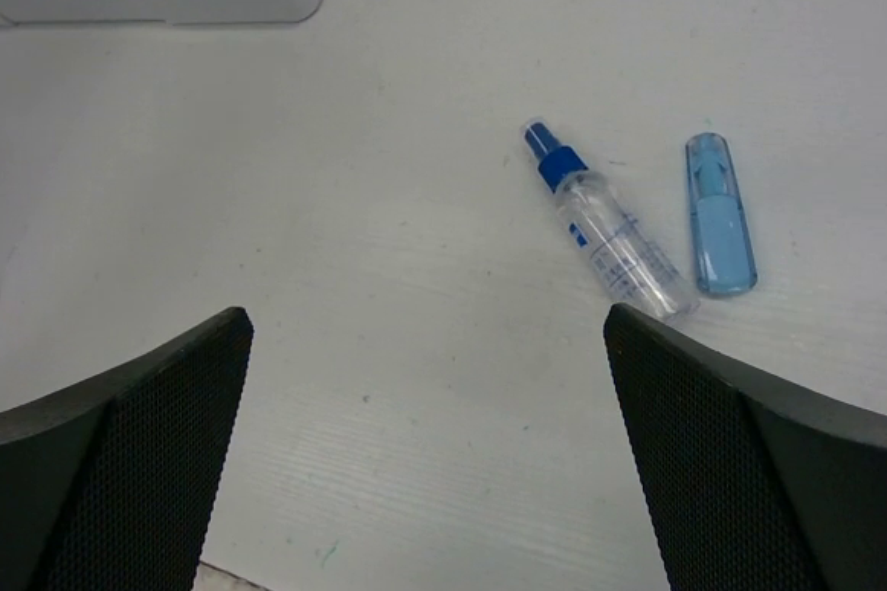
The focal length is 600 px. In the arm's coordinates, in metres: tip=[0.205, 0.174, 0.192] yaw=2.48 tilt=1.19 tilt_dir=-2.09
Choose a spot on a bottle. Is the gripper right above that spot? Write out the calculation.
Bottle: at (632, 269)
Going straight down, the gripper lands at: (547, 364)
Error right in the picture: about 0.048 m
Error up in the picture: about 0.041 m
Picture right, in the arm's axes = (cos(yaw), sin(yaw)) = (cos(2.48), sin(2.48)) = (-0.789, 0.614)
Picture up, in the arm's axes = (-sin(yaw), cos(yaw)) = (-0.614, -0.789)
Move = error right * picture right + error up * picture up = 0.048 * (-0.789, 0.614) + 0.041 * (-0.614, -0.789) = (-0.063, -0.003) m
Target = tip + move = (0.205, 0.174) + (-0.063, -0.003) = (0.142, 0.171) m
Distance to move = sqrt((-0.063)^2 + (-0.003)^2) = 0.063 m
Lined up (within 0.02 m)? 0.063 >= 0.02, so no
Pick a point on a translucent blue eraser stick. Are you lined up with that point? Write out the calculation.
Translucent blue eraser stick: at (721, 238)
Going straight down, the gripper lands at: (547, 364)
Error right in the picture: about 0.090 m
Error up in the picture: about 0.056 m
Picture right, in the arm's axes = (cos(yaw), sin(yaw)) = (cos(2.48), sin(2.48)) = (-0.789, 0.614)
Picture up, in the arm's axes = (-sin(yaw), cos(yaw)) = (-0.614, -0.789)
Move = error right * picture right + error up * picture up = 0.090 * (-0.789, 0.614) + 0.056 * (-0.614, -0.789) = (-0.105, 0.011) m
Target = tip + move = (0.205, 0.174) + (-0.105, 0.011) = (0.100, 0.185) m
Distance to move = sqrt((-0.105)^2 + 0.011^2) = 0.106 m
Lined up (within 0.02 m)? 0.106 >= 0.02, so no
